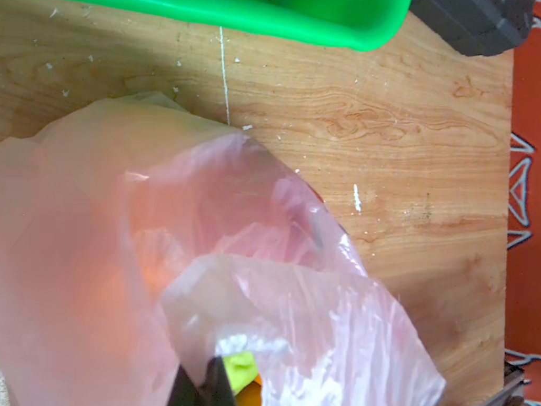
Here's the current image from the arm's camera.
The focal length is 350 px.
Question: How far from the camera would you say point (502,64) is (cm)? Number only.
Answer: 60.5

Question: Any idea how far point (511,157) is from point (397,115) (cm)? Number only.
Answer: 39.7

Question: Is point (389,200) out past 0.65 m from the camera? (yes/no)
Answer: No.

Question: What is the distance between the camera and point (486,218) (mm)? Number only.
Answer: 605

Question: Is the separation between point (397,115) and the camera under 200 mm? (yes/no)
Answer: No.

